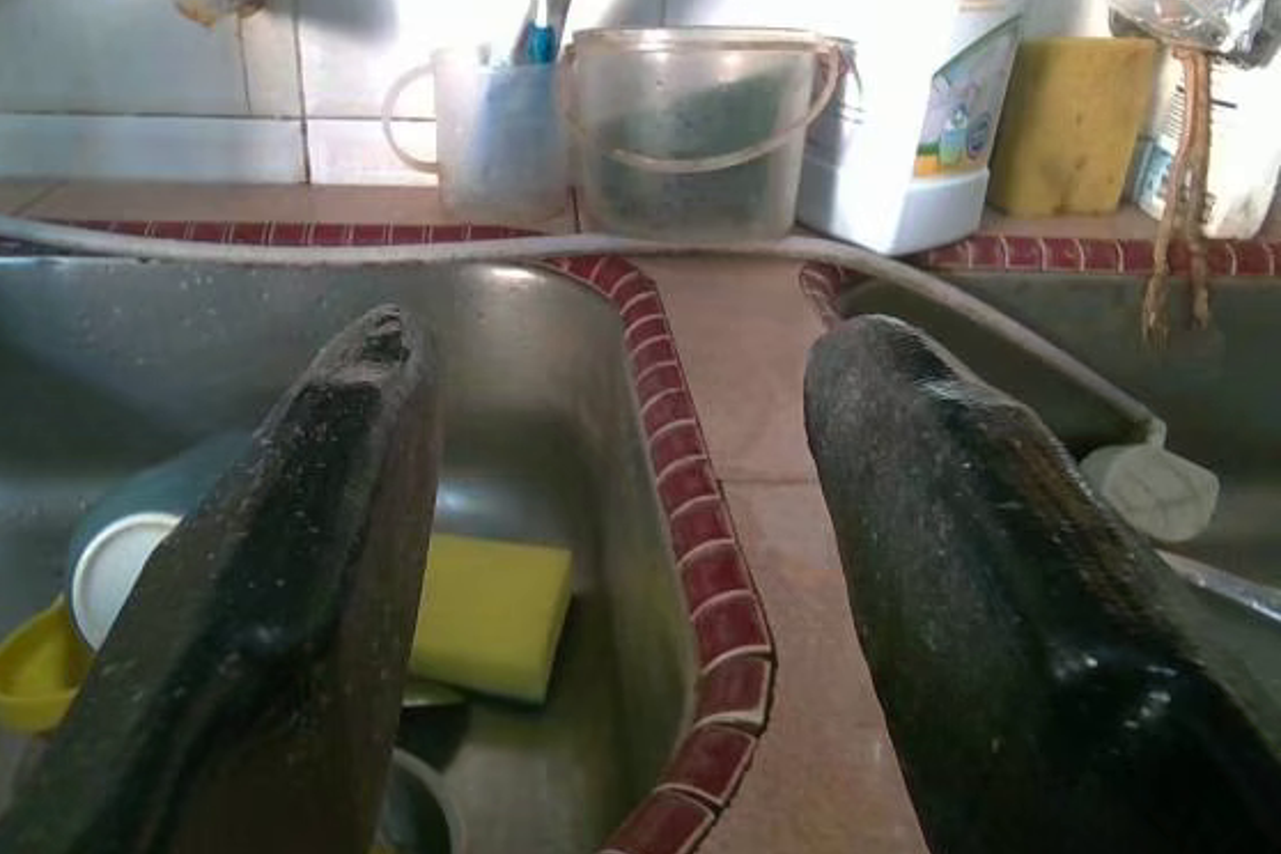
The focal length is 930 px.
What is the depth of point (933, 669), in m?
0.070
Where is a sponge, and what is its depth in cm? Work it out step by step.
Position in the image: (492, 609)
Edges: (480, 691), (504, 542)
Size in pixels = √((504 - 480)² + (691 - 542)²) = 151 px
Real size ≈ 6.8 cm
Distance = focal length × real size / size in pixels = 930 × 6.8 / 151 = 41.9 cm
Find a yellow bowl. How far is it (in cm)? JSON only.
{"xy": [33, 673], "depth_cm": 33.9}
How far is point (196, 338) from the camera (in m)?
0.454
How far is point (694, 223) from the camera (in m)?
0.408
